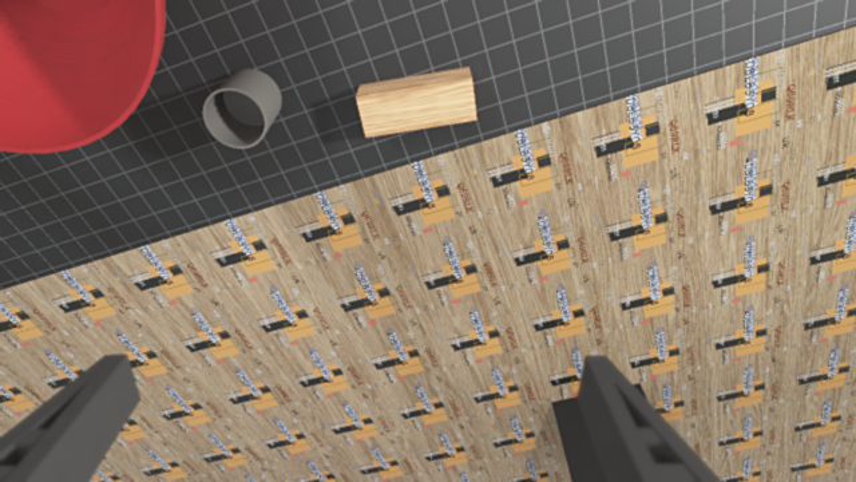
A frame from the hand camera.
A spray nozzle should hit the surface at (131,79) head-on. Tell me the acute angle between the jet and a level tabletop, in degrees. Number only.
29

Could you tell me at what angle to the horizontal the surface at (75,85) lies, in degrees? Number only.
55

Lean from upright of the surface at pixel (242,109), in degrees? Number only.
90

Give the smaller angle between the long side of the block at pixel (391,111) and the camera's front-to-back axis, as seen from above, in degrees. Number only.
81

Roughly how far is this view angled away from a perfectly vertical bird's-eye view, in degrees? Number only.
34

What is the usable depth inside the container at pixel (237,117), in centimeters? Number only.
3.2

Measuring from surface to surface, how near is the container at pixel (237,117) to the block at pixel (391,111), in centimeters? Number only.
5.0

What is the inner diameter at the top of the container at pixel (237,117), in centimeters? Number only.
3.3

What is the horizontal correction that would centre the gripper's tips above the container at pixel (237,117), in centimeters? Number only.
10.1

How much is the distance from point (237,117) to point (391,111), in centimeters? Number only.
10.0

